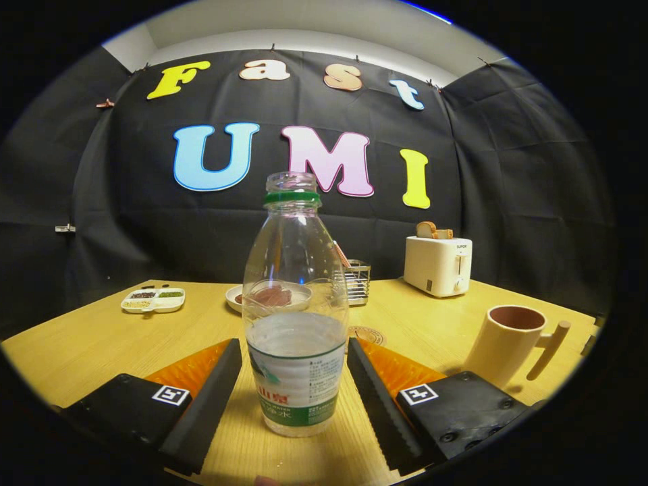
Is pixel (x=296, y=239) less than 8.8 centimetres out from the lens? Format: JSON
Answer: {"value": false}
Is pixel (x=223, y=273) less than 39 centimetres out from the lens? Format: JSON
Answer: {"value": false}
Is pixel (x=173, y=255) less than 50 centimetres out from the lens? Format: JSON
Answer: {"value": false}
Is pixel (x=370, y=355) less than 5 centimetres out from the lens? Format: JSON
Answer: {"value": false}
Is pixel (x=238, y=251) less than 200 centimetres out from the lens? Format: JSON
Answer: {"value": true}
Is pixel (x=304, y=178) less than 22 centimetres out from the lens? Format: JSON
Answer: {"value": true}
